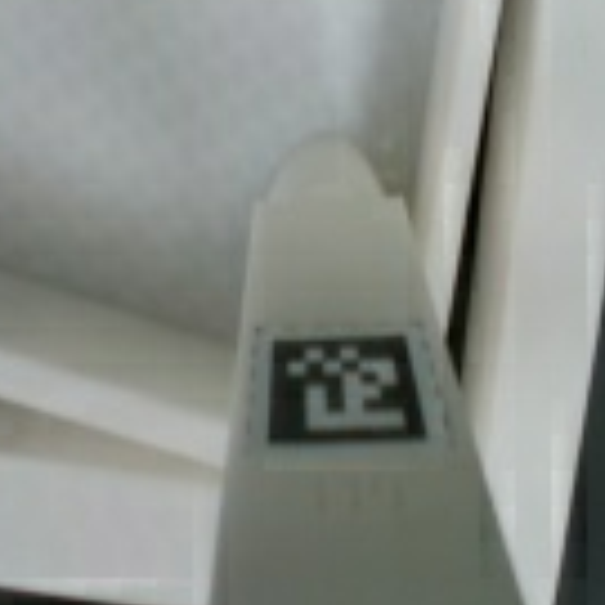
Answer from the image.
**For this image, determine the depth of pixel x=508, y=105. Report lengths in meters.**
0.155 m.

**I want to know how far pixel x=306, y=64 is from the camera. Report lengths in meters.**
0.170 m.

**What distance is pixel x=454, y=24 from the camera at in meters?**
0.156 m.

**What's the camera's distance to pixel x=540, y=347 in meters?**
0.157 m.

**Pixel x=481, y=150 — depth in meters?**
0.167 m.

